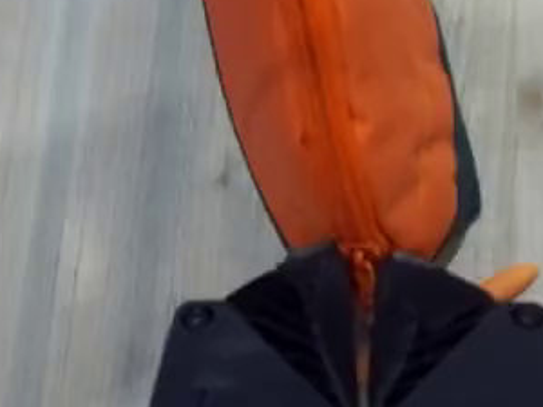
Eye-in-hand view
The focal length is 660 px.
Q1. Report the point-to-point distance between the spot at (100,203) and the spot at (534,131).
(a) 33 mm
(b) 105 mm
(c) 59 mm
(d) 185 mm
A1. (d)

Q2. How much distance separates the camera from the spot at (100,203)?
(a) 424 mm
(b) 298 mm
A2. (b)

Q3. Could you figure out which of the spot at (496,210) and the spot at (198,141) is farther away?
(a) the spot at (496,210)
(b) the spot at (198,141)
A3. (b)

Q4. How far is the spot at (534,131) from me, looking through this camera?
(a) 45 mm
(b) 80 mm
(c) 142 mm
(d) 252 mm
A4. (d)

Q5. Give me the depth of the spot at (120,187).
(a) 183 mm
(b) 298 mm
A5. (b)

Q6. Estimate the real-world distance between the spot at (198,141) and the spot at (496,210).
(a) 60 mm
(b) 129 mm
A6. (b)

